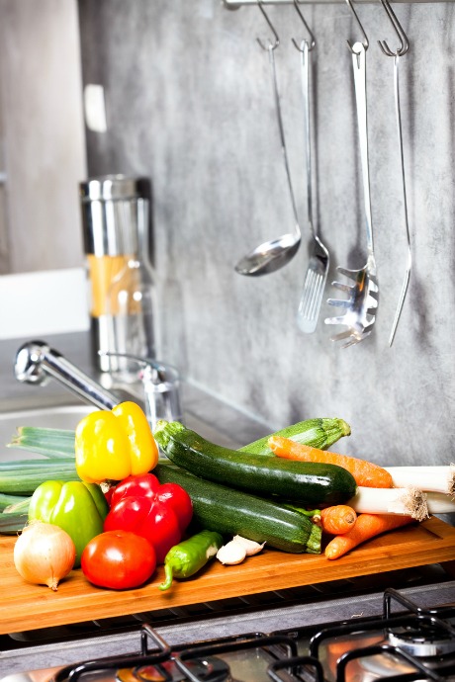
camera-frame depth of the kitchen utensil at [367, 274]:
181 cm
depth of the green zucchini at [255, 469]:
169 cm
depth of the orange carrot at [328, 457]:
175 cm
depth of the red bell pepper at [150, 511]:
165 cm
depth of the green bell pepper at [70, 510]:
166 cm
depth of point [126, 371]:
266 cm
